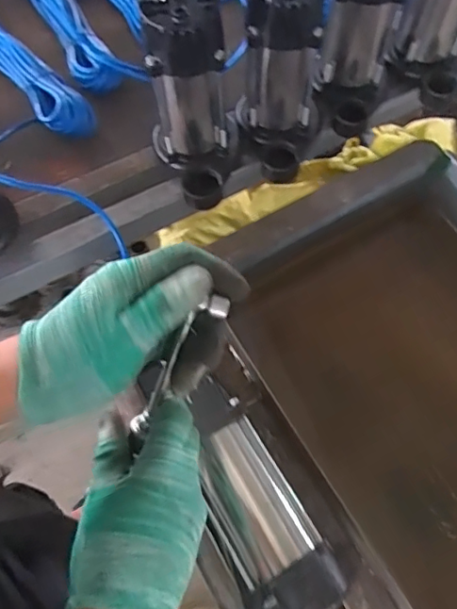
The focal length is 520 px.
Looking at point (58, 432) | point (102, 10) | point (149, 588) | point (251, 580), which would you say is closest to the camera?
point (149, 588)

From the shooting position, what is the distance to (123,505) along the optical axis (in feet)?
1.121

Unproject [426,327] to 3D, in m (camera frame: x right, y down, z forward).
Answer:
(0.305, 0.035, 0.793)

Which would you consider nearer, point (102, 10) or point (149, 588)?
point (149, 588)

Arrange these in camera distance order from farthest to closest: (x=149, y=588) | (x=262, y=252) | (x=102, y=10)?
(x=102, y=10), (x=262, y=252), (x=149, y=588)

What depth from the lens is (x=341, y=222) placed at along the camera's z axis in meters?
0.752

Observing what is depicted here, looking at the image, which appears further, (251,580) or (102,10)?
(102,10)

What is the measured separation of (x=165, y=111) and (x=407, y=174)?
35.2 centimetres

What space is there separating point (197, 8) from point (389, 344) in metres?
0.540

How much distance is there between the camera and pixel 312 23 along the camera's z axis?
56.8 centimetres

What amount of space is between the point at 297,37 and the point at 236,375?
15.41 inches

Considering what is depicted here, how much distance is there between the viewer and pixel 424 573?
728mm

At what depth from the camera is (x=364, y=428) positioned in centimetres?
81.0

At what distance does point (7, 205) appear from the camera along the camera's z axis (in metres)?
0.669

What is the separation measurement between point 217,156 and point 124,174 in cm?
13.5

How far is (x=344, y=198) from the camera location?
2.364 ft

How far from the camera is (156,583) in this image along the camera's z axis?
1.106 ft

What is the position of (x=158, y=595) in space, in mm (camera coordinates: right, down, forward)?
(-43, 180, 336)

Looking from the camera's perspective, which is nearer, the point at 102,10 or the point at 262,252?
the point at 262,252

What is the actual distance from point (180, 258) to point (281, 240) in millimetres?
408

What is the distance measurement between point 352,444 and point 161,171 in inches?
19.67

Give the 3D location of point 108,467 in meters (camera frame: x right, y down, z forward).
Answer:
(-0.083, 0.113, 0.376)

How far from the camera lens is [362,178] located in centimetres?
71.7
